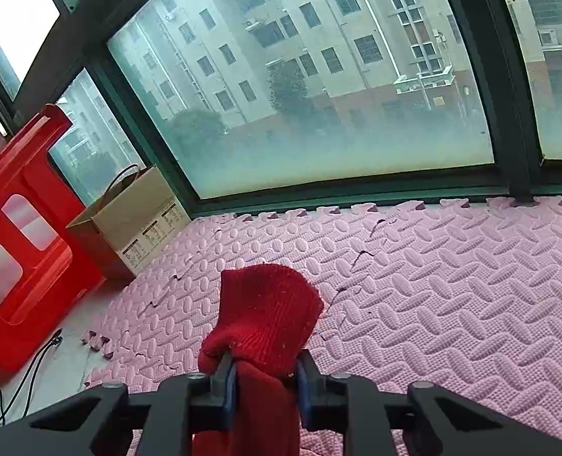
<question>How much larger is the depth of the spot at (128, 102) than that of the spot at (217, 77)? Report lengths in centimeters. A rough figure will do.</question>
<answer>~10 centimetres.</answer>
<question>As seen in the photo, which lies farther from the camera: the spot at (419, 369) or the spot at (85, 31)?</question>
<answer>The spot at (85, 31).</answer>
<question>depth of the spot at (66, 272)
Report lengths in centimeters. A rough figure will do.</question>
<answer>~67 centimetres.</answer>
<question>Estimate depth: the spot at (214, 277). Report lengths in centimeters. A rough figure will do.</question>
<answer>~49 centimetres.</answer>
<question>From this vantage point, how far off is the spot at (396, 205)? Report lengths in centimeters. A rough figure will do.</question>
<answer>~44 centimetres.</answer>
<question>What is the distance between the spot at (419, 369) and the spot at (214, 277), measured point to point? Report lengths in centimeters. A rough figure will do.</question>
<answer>~31 centimetres.</answer>
